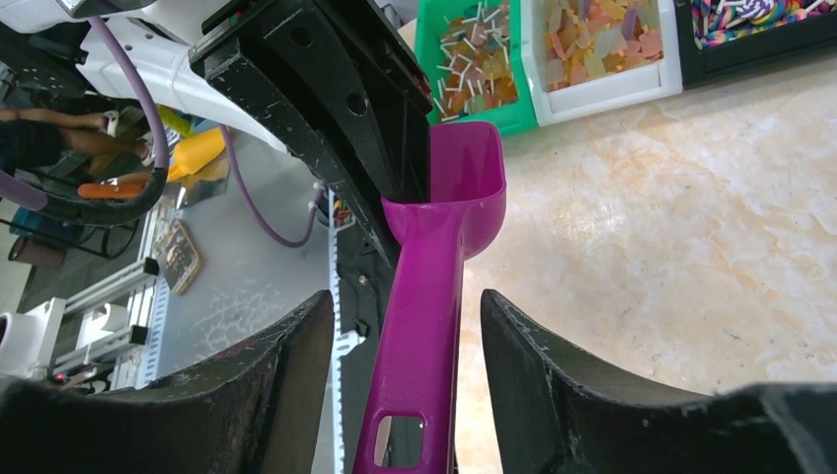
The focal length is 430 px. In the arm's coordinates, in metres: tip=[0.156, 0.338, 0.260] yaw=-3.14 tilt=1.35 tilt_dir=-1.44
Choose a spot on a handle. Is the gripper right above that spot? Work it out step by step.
Handle: pixel (414, 375)
Where the gripper would land: (407, 298)
Gap right in the picture: about 0.014 m
Gap up in the picture: about -0.029 m
Picture right, in the arm's axes = (cos(yaw), sin(yaw)) = (cos(-3.14), sin(-3.14)) = (-1.000, -0.002)
Picture up, in the arm's axes = (-sin(yaw), cos(yaw)) = (0.002, -1.000)
Move = gap right * picture right + gap up * picture up = 0.014 * (-1.000, -0.002) + (-0.029) * (0.002, -1.000) = (-0.014, 0.029) m
New position = tip + move = (0.156, 0.338) + (-0.014, 0.029) = (0.142, 0.367) m
Distance to move = sqrt((-0.014)^2 + 0.029^2) = 0.032 m
Lined up (within 0.02 m)? 0.032 >= 0.02, so no
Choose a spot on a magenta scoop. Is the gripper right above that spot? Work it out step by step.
Magenta scoop: pixel (445, 229)
Where the gripper would land: (407, 298)
Gap right in the picture: about 0.012 m
Gap up in the picture: about 0.026 m
Picture right, in the arm's axes = (cos(yaw), sin(yaw)) = (cos(-3.14), sin(-3.14)) = (-1.000, -0.002)
Picture up, in the arm's axes = (-sin(yaw), cos(yaw)) = (0.002, -1.000)
Move = gap right * picture right + gap up * picture up = 0.012 * (-1.000, -0.002) + 0.026 * (0.002, -1.000) = (-0.012, -0.026) m
New position = tip + move = (0.156, 0.338) + (-0.012, -0.026) = (0.144, 0.312) m
Distance to move = sqrt((-0.012)^2 + (-0.026)^2) = 0.029 m
Lined up (within 0.02 m)? 0.029 >= 0.02, so no
